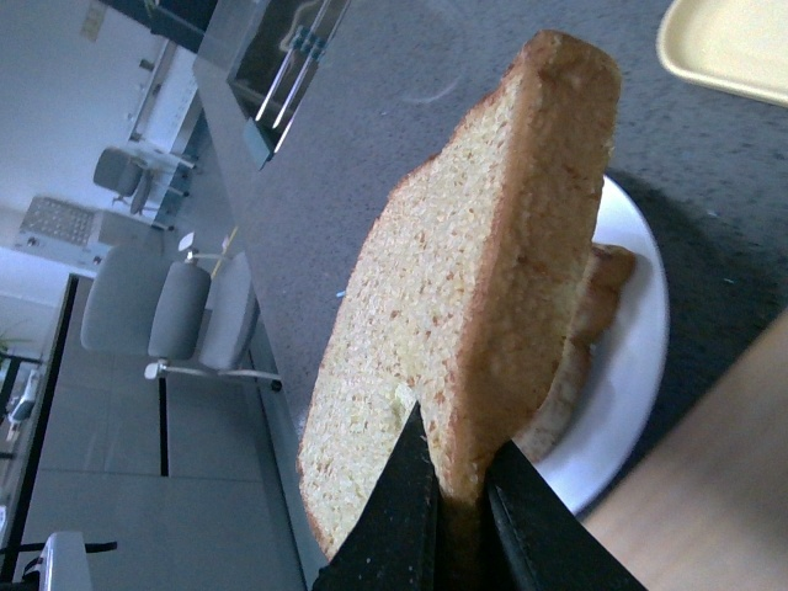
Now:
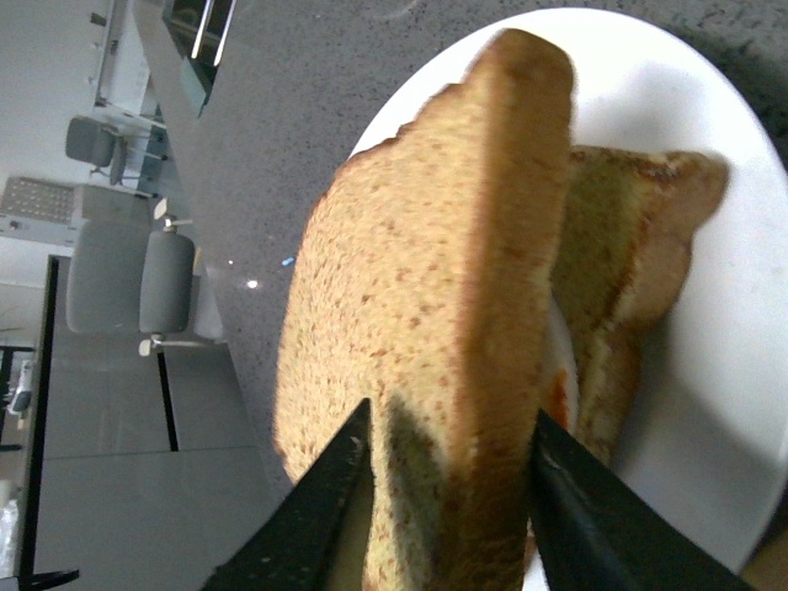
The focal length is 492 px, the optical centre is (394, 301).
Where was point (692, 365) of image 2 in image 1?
[617, 355]
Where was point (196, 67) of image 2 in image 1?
[260, 128]
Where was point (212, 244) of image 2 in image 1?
[265, 276]
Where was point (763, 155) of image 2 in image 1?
[654, 250]
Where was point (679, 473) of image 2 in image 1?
[606, 411]
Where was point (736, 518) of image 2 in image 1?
[629, 425]
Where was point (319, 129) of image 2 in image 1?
[379, 197]
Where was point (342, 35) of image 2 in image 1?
[405, 131]
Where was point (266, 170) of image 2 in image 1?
[326, 222]
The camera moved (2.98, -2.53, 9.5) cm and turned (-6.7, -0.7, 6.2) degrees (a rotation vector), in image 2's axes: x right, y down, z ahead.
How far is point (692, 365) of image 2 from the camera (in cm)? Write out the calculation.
Same point in image 1: (617, 355)
Lens distortion: small
Without the rotation = (617, 355) rotated by (6.7, 0.7, -6.2) degrees = (625, 273)
Shift in y = 273 - 365 = -92 px
Pixels from centre = 273 - 301 = -28 px
Depth = (focal length × move down - pixels from centre × move ahead) / shift = (492 × (-2.53) - (-28) × 9.5) / (-92) = (-1244.76 - (-266)) / (-92) = -978.76 / (-92) = 10.6 cm
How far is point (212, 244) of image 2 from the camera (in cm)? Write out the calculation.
Same point in image 1: (265, 276)
Lens distortion: small
Without the rotation = (265, 276) rotated by (6.7, 0.7, -6.2) degrees = (265, 232)
Shift in x = 265 - 212 = 53 px
Pixels from centre = 265 - 394 = -129 px
Depth = (focal length × move right - pixels from centre × move ahead) / shift = (492 × 2.98 - (-129) × 9.5) / 53 = (1466.16 - (-1225.5)) / 53 = 2691.66 / 53 = 50.8 cm
